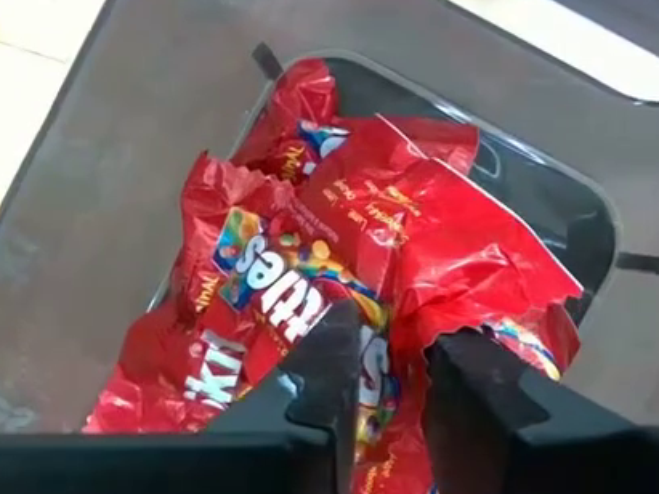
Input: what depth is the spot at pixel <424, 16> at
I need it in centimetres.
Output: 16.2
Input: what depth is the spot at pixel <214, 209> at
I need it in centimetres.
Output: 12.7
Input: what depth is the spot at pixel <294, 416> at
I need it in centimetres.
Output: 6.2
